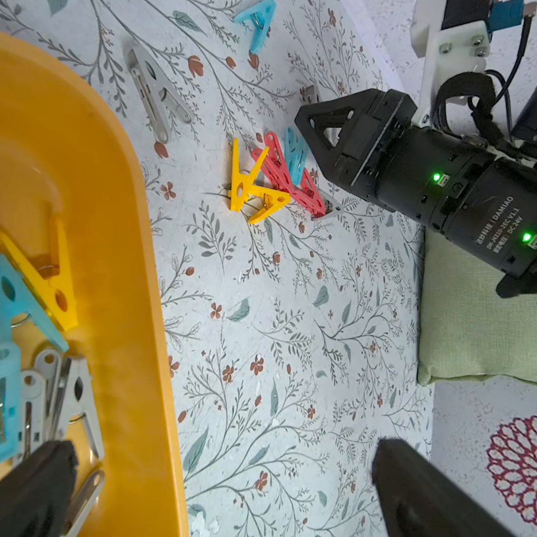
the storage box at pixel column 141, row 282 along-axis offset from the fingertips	2.8 inches
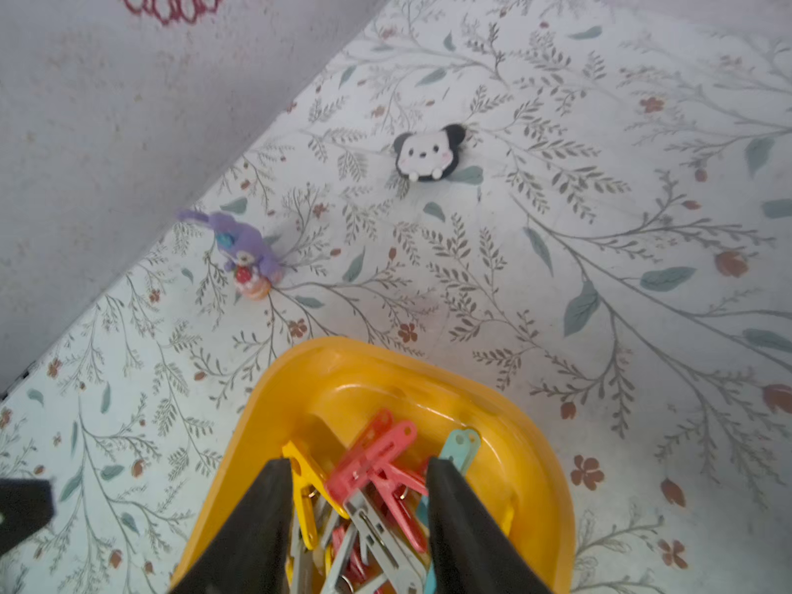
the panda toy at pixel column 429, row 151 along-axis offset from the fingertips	8.9 inches
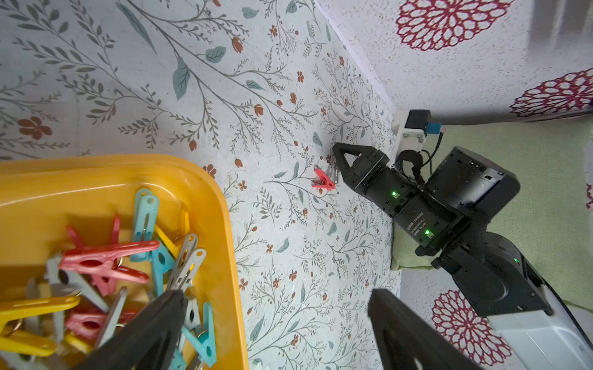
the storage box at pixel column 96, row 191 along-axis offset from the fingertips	3.1 inches
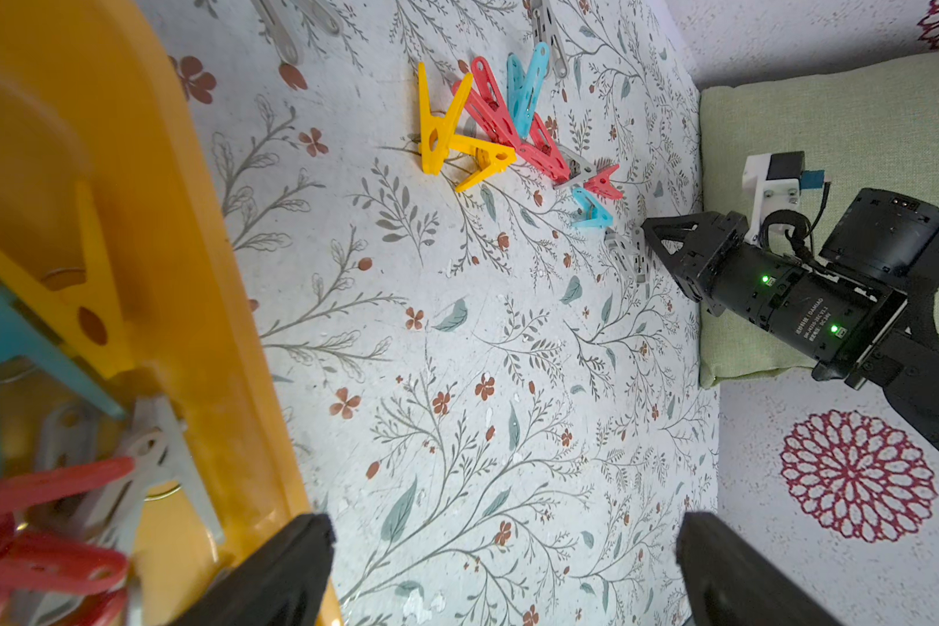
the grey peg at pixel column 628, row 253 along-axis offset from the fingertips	13.0 inches
